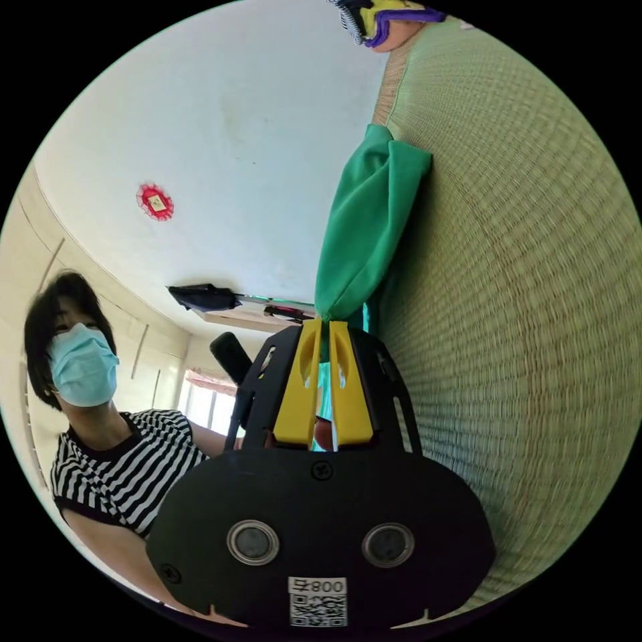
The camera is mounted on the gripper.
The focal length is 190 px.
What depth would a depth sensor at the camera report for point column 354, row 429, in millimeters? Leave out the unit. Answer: 62
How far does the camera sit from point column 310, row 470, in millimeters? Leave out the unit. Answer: 45
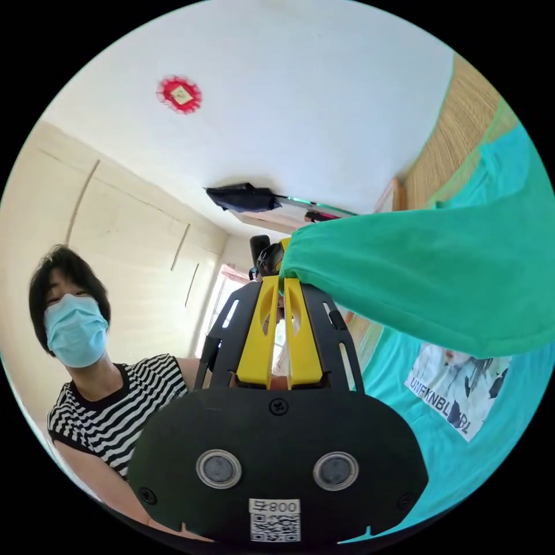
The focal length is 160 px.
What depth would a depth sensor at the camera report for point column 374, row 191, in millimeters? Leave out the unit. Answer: 1208
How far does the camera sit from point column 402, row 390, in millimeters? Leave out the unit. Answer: 360
